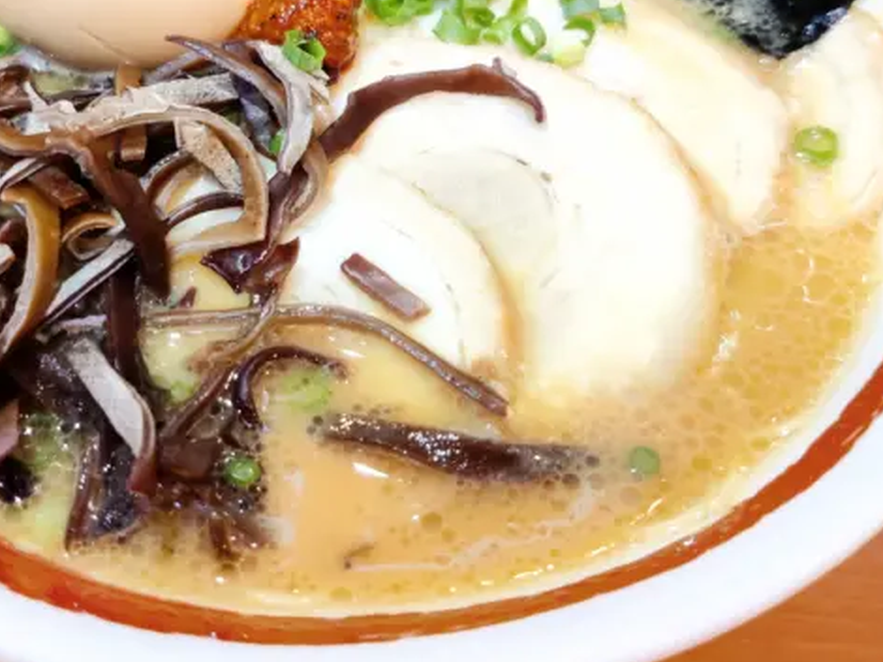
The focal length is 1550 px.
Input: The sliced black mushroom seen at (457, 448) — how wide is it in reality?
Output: 0.5 centimetres.
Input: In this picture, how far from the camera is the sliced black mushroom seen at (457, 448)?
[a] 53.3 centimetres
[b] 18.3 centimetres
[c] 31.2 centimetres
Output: b
